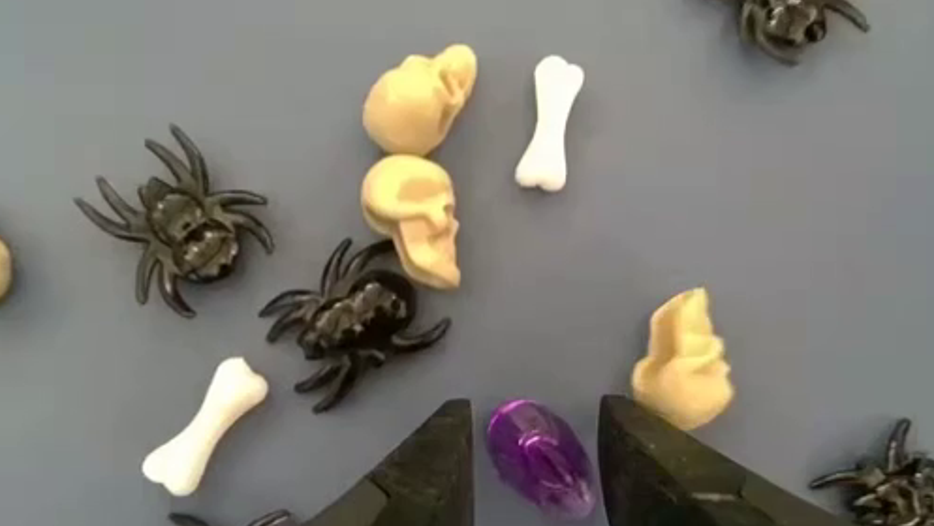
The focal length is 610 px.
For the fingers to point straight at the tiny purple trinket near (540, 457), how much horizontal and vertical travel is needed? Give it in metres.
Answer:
0.001 metres to the right / 0.002 metres down
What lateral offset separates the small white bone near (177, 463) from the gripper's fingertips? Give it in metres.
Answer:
0.061 metres to the left
